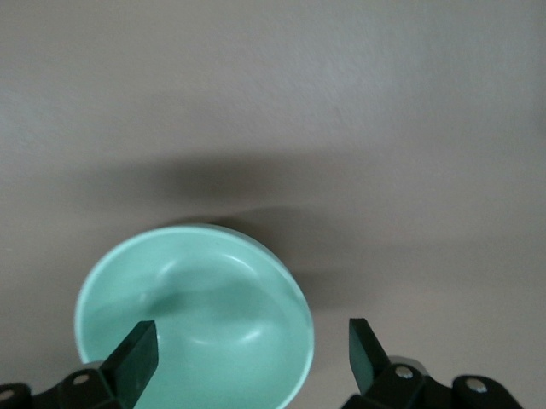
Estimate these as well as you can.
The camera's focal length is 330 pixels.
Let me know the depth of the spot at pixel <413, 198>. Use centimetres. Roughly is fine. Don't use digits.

Twenty-one centimetres.

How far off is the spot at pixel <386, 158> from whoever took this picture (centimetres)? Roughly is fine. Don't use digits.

Twenty centimetres.

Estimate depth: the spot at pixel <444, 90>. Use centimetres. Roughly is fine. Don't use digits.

Nineteen centimetres.

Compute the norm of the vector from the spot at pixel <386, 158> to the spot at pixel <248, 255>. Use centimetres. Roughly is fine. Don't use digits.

Ten centimetres.

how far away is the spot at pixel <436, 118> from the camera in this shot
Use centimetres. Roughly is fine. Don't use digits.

Twenty centimetres.

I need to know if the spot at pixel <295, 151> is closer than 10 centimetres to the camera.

No.

